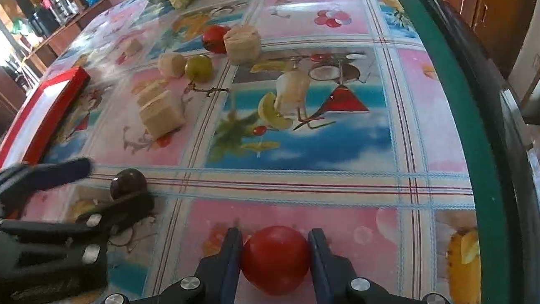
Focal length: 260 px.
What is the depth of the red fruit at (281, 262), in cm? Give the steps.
Physical span: about 2.9 cm
Endpoints: (246, 242), (305, 275)
Apparent span = sqrt((305 - 246)^2 + (275 - 242)^2) = 68 px
Depth = focal length * physical span / apparent span = 260 * 2.9 / 68 = 11.1 cm
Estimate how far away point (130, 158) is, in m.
0.189
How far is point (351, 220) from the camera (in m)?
0.129
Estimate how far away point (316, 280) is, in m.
0.092
